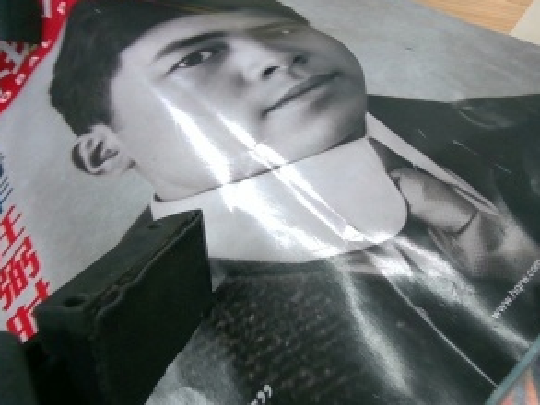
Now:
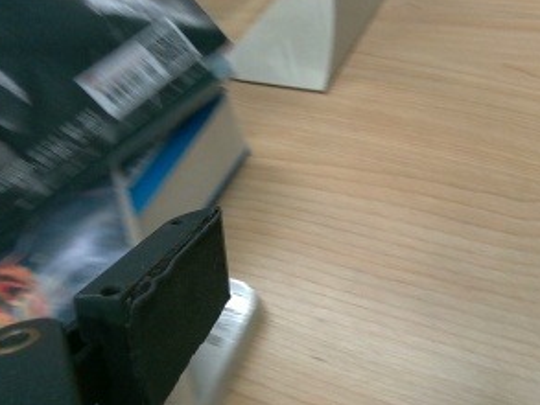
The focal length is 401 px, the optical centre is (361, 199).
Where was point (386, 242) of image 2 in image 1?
out of view
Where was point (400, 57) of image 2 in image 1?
out of view
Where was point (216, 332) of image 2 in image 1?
out of view
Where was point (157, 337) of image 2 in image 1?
on the gripper
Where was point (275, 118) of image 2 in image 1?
out of view
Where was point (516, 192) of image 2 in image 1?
out of view
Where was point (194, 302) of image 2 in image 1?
on the gripper
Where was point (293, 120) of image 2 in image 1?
out of view
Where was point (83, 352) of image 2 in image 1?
on the gripper
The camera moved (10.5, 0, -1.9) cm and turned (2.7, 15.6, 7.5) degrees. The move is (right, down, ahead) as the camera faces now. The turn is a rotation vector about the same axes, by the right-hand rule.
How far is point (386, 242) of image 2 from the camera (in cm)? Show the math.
Match in image 1: out of view, so can't triangulate
Estimated depth: about 17.9 cm
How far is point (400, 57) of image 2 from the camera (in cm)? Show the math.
Match in image 1: out of view, so can't triangulate
Estimated depth: about 25.6 cm
